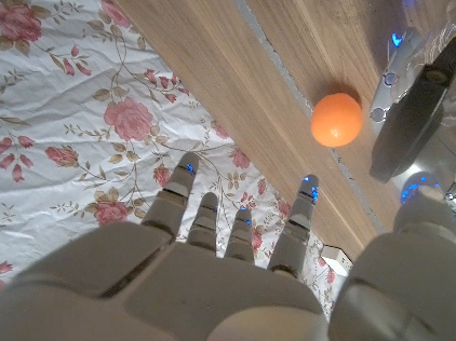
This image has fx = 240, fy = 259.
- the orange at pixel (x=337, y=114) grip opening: 6.9 centimetres
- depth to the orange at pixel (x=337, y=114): 34.0 centimetres
